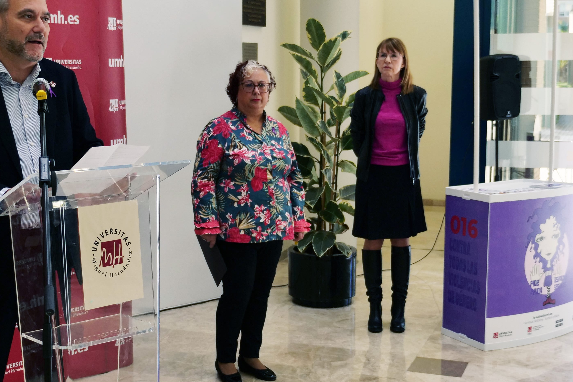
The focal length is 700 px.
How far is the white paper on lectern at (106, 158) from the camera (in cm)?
181.5
